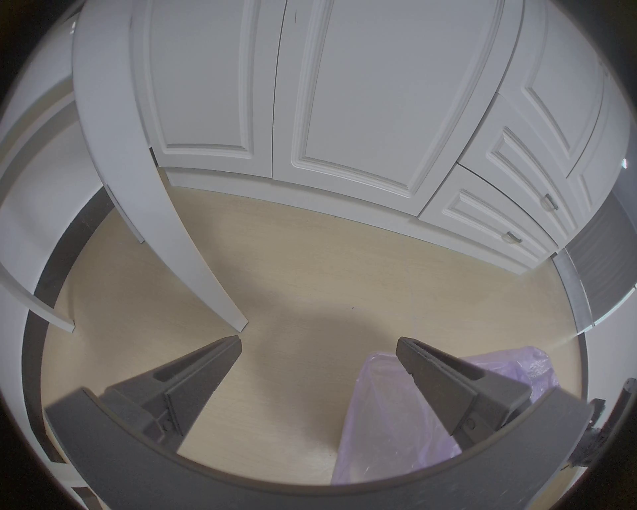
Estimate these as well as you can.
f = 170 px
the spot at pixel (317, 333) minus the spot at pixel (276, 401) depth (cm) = 8
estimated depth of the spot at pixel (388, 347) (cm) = 31
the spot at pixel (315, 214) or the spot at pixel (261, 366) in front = spot at pixel (261, 366)
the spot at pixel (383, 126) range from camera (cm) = 27
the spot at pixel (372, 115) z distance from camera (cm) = 26
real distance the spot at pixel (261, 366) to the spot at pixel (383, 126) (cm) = 49
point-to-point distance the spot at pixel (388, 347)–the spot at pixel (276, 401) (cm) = 23
